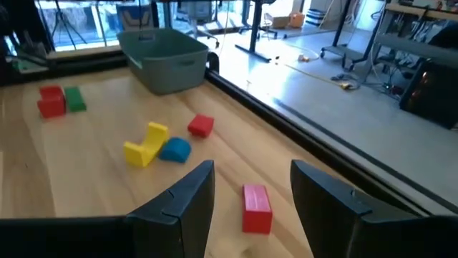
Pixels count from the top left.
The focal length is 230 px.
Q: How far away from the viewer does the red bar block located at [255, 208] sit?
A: Approximately 9.7 inches.
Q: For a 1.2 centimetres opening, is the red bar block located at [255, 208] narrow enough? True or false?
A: false
